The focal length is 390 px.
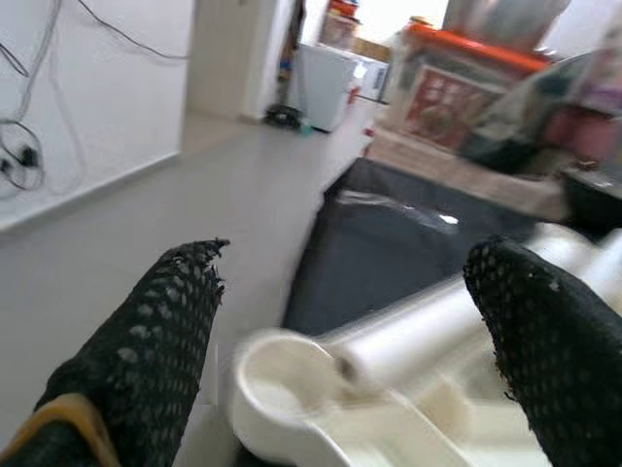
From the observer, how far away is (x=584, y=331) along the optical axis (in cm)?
6.5

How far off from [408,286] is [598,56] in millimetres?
975

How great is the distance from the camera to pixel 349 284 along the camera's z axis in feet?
1.283

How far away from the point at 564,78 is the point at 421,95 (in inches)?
13.82

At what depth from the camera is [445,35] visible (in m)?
1.006

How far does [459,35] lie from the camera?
1066mm

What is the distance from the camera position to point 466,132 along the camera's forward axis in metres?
1.066

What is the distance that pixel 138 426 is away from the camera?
0.200 ft

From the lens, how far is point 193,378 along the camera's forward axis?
0.078 metres

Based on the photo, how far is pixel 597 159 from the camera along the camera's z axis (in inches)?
36.68

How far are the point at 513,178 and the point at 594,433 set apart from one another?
1145 millimetres

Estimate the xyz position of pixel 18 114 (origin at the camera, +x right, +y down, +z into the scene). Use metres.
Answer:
(-0.890, -0.357, 1.199)

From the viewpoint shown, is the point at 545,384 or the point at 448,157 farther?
the point at 448,157

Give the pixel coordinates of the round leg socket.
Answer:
[276,384]

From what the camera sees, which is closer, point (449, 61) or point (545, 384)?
point (545, 384)

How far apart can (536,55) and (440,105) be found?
28.9 centimetres

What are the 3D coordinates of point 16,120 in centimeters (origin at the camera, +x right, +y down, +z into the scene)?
(-89.9, -33.9, 119.9)

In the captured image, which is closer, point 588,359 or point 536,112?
point 588,359
